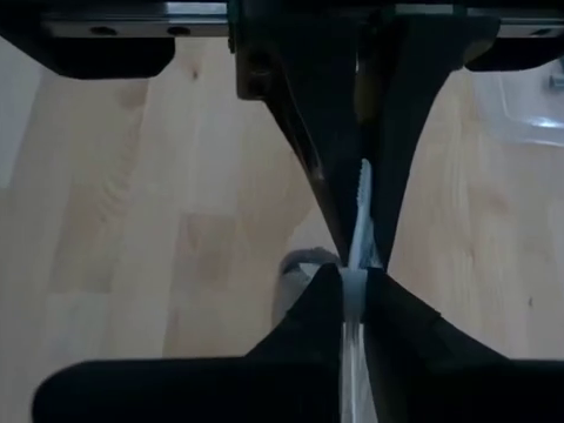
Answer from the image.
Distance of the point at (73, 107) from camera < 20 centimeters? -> No
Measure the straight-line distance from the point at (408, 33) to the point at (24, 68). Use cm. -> 35.5 centimeters
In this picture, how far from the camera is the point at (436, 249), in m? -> 0.328 meters
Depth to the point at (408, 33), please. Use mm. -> 99 millimeters
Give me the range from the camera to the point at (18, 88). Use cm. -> 33.4 centimeters
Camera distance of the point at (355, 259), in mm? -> 107 millimeters
